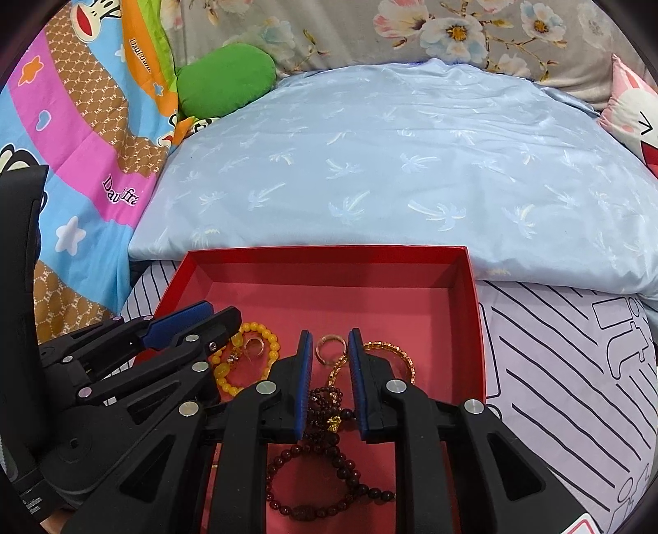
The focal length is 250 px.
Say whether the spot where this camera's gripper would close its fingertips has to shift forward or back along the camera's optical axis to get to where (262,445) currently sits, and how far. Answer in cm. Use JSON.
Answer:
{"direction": "back", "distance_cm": 7.0}

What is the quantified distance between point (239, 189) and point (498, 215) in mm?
280

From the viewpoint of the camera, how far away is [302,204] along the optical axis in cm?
23.9

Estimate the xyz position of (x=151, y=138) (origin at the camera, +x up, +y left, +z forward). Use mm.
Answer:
(319, 412, 416)

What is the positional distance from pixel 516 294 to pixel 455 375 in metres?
0.09

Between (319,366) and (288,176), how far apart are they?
212 mm

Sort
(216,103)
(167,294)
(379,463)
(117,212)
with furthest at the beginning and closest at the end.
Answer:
(216,103), (117,212), (167,294), (379,463)

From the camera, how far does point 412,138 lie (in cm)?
28.2

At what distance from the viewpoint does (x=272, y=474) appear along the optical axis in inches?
5.09

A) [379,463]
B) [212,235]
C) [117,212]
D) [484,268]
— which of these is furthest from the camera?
[117,212]

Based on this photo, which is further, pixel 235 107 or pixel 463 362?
pixel 235 107

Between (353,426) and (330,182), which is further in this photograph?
(330,182)

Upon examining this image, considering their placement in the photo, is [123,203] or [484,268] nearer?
[484,268]

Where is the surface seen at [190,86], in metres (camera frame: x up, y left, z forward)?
(0.586, 0.430, 0.530)

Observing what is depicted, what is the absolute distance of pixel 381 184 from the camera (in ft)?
0.77

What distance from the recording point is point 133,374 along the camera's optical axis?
70 mm

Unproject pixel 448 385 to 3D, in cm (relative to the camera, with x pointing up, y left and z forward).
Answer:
(-7.3, -7.9, 14.6)

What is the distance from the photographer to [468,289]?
14.2cm

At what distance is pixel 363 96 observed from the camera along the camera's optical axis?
436mm

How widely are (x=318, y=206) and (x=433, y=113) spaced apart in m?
0.28

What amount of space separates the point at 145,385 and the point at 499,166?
34.3 centimetres

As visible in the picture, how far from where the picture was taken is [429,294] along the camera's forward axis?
0.19 metres

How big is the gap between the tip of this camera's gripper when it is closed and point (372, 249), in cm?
7.5

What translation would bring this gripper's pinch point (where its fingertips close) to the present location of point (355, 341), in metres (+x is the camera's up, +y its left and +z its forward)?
(0.008, -0.010, -0.021)

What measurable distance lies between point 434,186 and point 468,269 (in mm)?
111

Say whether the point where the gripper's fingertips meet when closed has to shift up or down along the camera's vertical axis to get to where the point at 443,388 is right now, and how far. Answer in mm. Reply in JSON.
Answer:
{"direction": "down", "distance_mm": 38}

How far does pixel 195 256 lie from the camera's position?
8.60 inches
